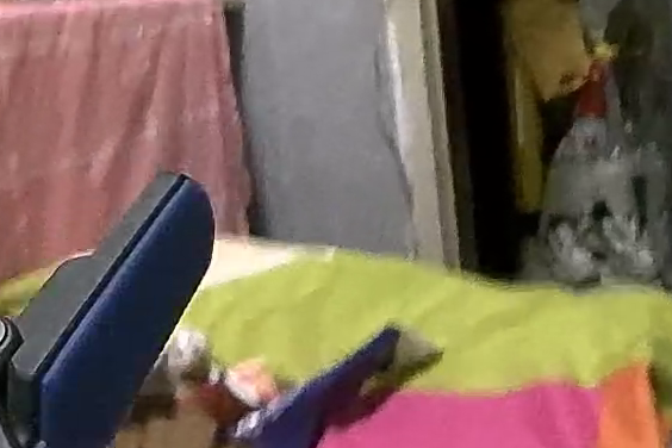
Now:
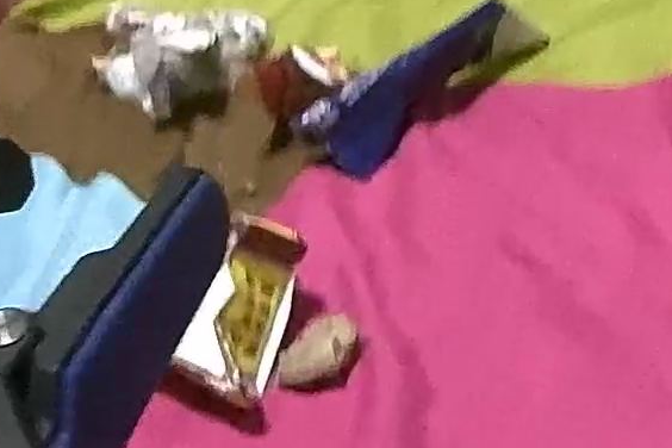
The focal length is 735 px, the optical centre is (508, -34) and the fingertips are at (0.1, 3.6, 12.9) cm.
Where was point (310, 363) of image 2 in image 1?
out of view
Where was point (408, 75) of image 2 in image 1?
[322, 391]
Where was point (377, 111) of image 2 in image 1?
[297, 421]
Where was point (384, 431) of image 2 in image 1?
out of view
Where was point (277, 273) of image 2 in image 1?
out of view
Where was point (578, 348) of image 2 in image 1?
out of view
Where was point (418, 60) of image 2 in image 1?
[330, 379]
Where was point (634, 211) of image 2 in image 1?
out of view
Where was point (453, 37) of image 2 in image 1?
[358, 360]
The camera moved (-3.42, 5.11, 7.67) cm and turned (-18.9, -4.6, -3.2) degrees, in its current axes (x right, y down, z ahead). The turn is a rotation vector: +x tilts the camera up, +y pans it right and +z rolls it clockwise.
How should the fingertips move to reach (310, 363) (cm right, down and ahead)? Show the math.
In image 1: out of view, so can't triangulate
Depth by eye ≈ 17.6 cm
Right of the camera ≈ -5.5 cm
Down from the camera ≈ 11.0 cm
Offset = (right, down, depth) - fingertips = (-5.5, 11.0, 17.6) - (0.1, 3.6, 12.9) = (-5.6, 7.4, 4.7) cm
Is that point where the fingertips would close? no
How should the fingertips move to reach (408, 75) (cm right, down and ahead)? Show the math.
In image 1: (322, 391)
Lens distortion: too large to triangulate
Depth by eye ≈ 30.0 cm
Right of the camera = (x - centre x) * depth / focal length = (408 - 508) * 30.0 / 735 = -4.1 cm
Down from the camera = (y - centre y) * depth / focal length = (75 - (-34)) * 30.0 / 735 = 4.4 cm
Offset = (right, down, depth) - fingertips = (-4.1, 4.4, 30.0) - (0.1, 3.6, 12.9) = (-4.2, 0.8, 17.1) cm
Is that point where the fingertips would close? no
